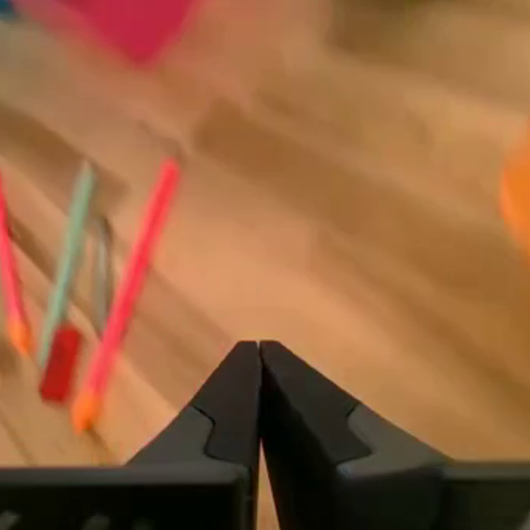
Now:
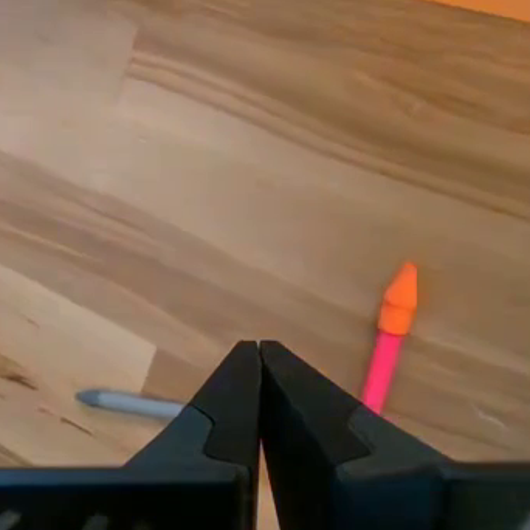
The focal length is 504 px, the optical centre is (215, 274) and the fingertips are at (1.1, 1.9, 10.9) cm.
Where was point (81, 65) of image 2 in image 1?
[264, 245]
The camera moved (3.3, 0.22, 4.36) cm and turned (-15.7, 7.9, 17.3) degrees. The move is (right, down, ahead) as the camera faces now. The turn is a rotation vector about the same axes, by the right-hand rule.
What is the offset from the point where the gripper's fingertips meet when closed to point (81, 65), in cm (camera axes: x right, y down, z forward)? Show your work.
Same point in image 1: (264, 245)
Lens distortion: small
Without the rotation = (264, 245) rotated by (15.7, -7.9, -17.3) degrees = (163, 99)
Parallax in x = 163 - 81 = 82 px
Pixels from centre = 163 - 215 = -52 px
Depth = (focal length * move right - pixels from centre * move ahead) / parallax = (504 * 3.3 - (-52) * 4.36) / 82 = (1663.2 - (-226.72)) / 82 = 1889.92 / 82 = 23.0 cm
Right of the camera = (x - centre x) * depth / focal length = (81 - 215) * 23.0 / 504 = -6.1 cm
Down from the camera = (y - centre y) * depth / focal length = (65 - 274) * 23.0 / 504 = -9.5 cm
Offset = (right, down, depth) - fingertips = (-6.1, -9.5, 23.0) - (1.1, 1.9, 10.9) = (-7.2, -11.4, 12.1) cm
Would the fingertips close on that exact spot? no
